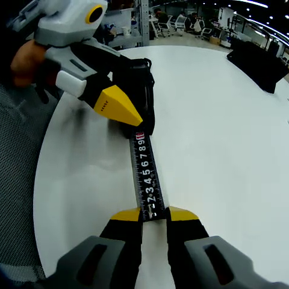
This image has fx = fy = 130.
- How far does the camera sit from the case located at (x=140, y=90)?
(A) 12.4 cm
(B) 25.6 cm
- (A)
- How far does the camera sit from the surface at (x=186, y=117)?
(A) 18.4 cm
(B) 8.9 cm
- (A)
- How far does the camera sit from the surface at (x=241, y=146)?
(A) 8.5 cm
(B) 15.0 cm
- (B)
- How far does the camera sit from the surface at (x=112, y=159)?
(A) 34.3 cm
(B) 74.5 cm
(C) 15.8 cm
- (C)
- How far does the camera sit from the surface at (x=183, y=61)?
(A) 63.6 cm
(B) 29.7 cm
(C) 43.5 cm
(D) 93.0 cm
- (B)
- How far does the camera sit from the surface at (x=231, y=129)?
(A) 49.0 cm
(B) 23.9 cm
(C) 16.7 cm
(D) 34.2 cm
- (C)
